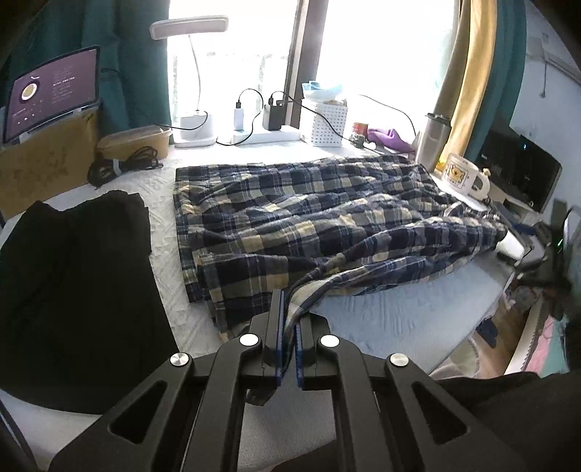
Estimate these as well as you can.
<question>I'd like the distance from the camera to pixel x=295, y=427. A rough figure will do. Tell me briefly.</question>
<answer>The estimated depth of pixel x=295, y=427 from the camera is 11cm.</answer>
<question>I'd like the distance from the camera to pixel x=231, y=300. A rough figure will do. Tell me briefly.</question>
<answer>The estimated depth of pixel x=231, y=300 from the camera is 15cm.</answer>
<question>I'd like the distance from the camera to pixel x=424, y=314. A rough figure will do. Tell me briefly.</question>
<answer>The estimated depth of pixel x=424, y=314 from the camera is 19cm.</answer>
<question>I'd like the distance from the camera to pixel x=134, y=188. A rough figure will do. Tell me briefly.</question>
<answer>The estimated depth of pixel x=134, y=188 from the camera is 29cm.</answer>
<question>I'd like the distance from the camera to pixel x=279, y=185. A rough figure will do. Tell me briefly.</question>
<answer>The estimated depth of pixel x=279, y=185 from the camera is 31cm.</answer>
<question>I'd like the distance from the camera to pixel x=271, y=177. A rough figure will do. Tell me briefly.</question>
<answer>The estimated depth of pixel x=271, y=177 from the camera is 31cm.</answer>
